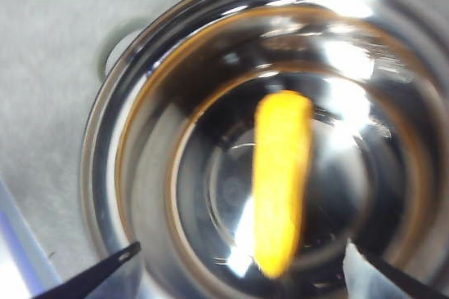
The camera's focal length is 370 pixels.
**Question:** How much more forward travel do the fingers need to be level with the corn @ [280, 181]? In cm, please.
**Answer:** roughly 11.1 centimeters

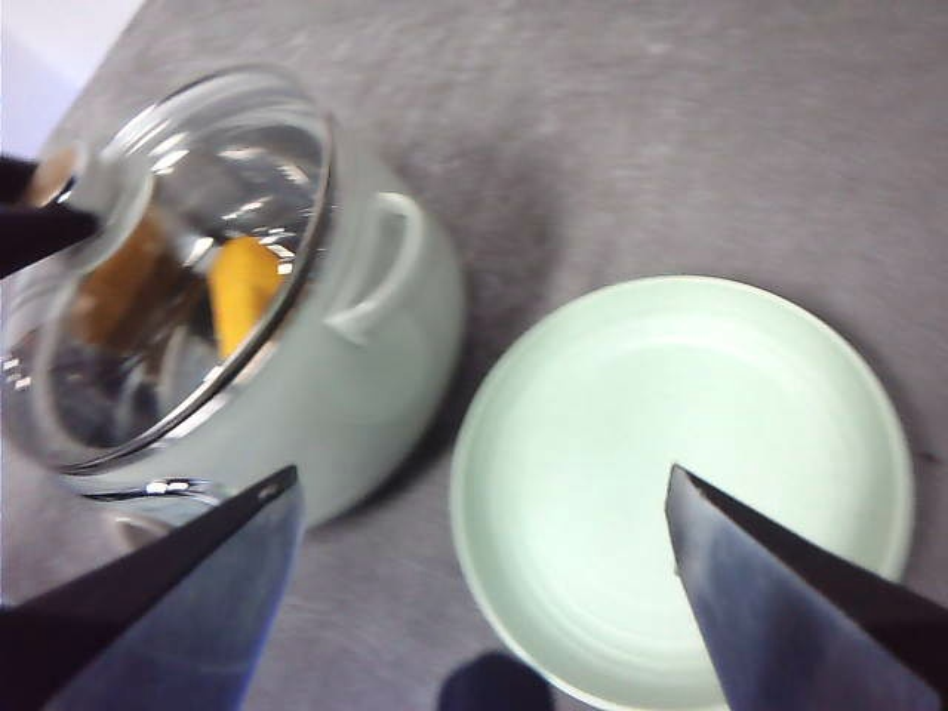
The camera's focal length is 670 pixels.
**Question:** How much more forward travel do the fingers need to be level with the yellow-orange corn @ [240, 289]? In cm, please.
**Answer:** roughly 26.8 centimeters

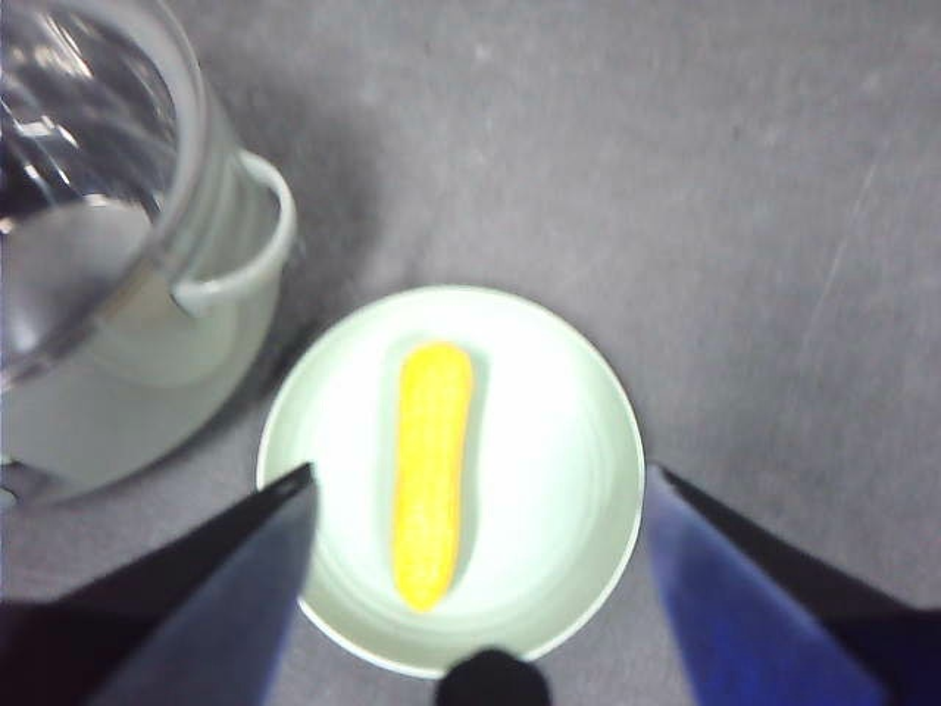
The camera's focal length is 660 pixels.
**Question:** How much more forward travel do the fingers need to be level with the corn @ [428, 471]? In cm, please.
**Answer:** roughly 16.8 centimeters

